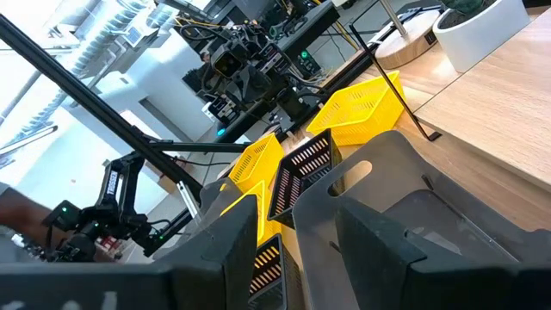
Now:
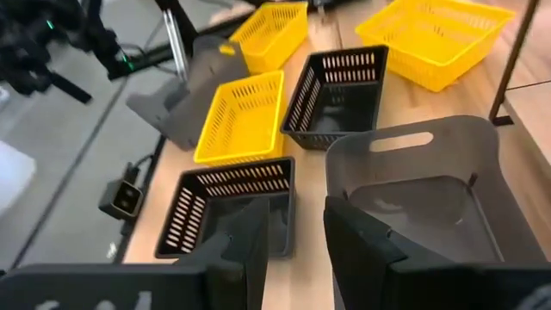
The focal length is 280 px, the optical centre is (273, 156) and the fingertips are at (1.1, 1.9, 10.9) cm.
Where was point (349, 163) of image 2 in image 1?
[320, 214]
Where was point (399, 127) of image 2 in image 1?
[340, 165]
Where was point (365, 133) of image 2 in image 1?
[319, 181]
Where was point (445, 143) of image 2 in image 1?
[383, 163]
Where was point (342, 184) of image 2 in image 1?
[324, 237]
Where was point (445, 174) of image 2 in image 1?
[408, 190]
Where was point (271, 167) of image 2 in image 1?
[267, 251]
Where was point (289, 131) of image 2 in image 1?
[274, 216]
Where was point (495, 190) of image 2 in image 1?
[445, 182]
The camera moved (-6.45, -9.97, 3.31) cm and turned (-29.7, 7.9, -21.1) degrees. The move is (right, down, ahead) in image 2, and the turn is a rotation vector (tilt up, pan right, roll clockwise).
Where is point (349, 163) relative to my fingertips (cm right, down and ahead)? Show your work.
In image 1: (320, 214)
Lens distortion: small
With the camera's turn undone = (320, 214) rotated by (29.7, -7.9, 21.1) degrees = (285, 75)
Disparity in y = 75 − 163 = -88 px
Pixels from centre = 75 − 156 = -81 px
Depth = (focal length × move down − pixels from centre × move ahead) ÷ disparity = (280 × (-9.97) − (-81) × 3.31) ÷ (-88) = (-2791.6 − (-268.11)) ÷ (-88) = -2523.49 ÷ (-88) = 28.7 cm
Right of the camera = (x − centre x) × depth ÷ focal length = (349 − 273) × 28.7 ÷ 280 = 7.8 cm
Down from the camera = (y − centre y) × depth ÷ focal length = (163 − 156) × 28.7 ÷ 280 = 0.7 cm
From the fingertips = (right, down, depth) − fingertips = (7.8, 0.7, 28.7) − (1.1, 1.9, 10.9) = (6.7, -1.2, 17.8) cm
Would the fingertips close on that exact spot? no
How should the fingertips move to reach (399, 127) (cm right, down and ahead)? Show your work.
In image 1: (340, 165)
Lens distortion: small
With the camera's turn undone = (340, 165) rotated by (29.7, -7.9, 21.1) degrees = (325, 33)
Disparity in y = 33 − 127 = -94 px
Pixels from centre = 33 − 156 = -123 px
Depth = (focal length × move down − pixels from centre × move ahead) ÷ disparity = (280 × (-9.97) − (-123) × 3.31) ÷ (-94) = (-2791.6 − (-407.13)) ÷ (-94) = -2384.47 ÷ (-94) = 25.4 cm
Right of the camera = (x − centre x) × depth ÷ focal length = (399 − 273) × 25.4 ÷ 280 = 11.4 cm
Down from the camera = (y − centre y) × depth ÷ focal length = (127 − 156) × 25.4 ÷ 280 = -2.6 cm
From the fingertips = (right, down, depth) − fingertips = (11.4, -2.6, 25.4) − (1.1, 1.9, 10.9) = (10.3, -4.5, 14.5) cm
Would the fingertips close on that exact spot? no
